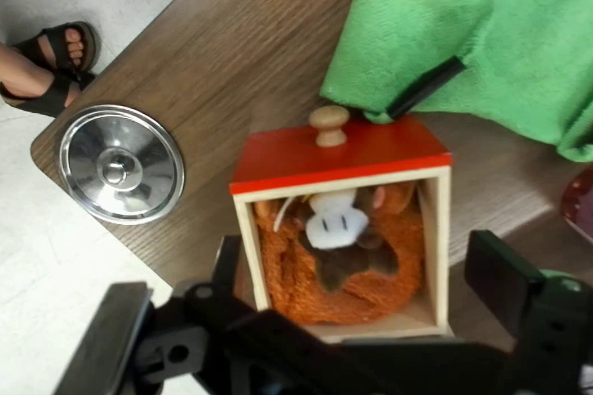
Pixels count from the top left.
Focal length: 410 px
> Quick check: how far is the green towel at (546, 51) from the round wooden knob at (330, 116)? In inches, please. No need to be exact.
6 in
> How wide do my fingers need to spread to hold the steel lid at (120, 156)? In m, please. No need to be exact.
0.10 m
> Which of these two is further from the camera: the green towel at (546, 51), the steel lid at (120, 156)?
The steel lid
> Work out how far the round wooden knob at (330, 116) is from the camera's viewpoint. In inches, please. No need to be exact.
9 in
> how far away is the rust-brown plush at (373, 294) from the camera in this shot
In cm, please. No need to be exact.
26 cm
